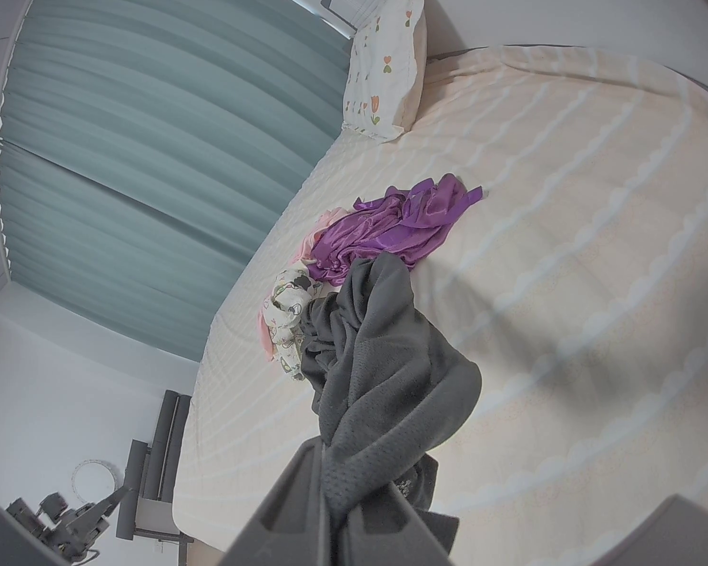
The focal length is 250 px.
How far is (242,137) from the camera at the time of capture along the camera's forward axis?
1.297 m

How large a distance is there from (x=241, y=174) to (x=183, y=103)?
1.913 feet

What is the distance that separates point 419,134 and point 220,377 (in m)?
1.104

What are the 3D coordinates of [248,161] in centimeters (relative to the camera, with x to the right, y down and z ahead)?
(-64.3, -78.1, 140.0)

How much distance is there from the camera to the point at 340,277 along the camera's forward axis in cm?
48.7

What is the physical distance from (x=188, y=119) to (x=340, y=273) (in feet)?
4.918

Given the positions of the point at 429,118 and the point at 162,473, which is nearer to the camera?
the point at 429,118

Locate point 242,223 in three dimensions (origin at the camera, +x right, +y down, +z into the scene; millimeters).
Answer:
(-790, -445, 1650)

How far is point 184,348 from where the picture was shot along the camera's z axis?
239.4 cm

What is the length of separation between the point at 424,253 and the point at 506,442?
9.98 inches

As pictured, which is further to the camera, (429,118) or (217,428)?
(217,428)

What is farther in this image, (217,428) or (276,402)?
(217,428)

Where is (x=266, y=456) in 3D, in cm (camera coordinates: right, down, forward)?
(-17.7, 36.2, 41.8)

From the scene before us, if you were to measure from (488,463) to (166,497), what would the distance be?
2.861 meters

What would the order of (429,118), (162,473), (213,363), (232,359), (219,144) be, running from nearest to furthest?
(429,118)
(232,359)
(213,363)
(219,144)
(162,473)

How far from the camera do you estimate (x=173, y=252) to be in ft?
5.442

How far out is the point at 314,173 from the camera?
1152 millimetres

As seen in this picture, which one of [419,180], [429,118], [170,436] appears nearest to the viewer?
[419,180]

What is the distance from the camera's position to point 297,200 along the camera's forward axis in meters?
1.179

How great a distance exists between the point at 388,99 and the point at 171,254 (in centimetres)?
192.0

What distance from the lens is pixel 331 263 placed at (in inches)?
18.93

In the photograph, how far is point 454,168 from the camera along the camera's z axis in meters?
0.387

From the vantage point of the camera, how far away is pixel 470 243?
0.305 metres
